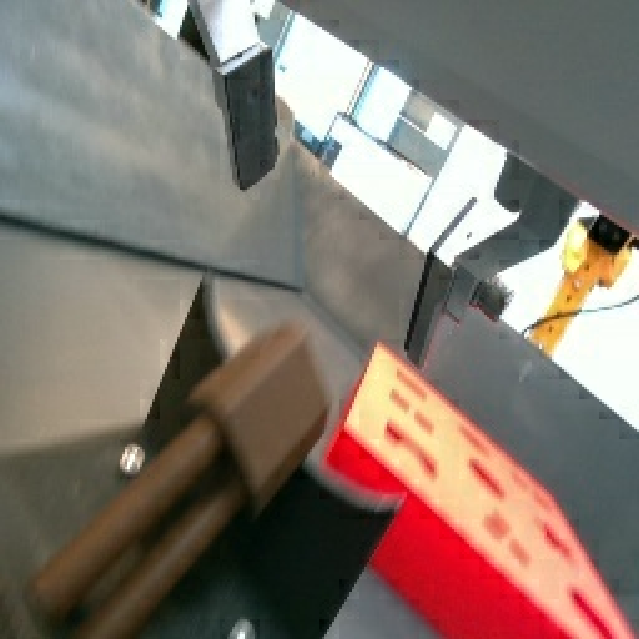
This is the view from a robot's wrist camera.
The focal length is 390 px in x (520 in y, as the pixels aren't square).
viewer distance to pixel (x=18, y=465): 14.9 cm
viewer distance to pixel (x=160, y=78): 41.8 cm
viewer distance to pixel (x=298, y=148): 68.4 cm
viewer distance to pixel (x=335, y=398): 40.4 cm
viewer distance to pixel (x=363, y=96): 308.1 cm
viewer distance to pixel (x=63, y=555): 10.6 cm
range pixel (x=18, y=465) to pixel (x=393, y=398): 25.8 cm
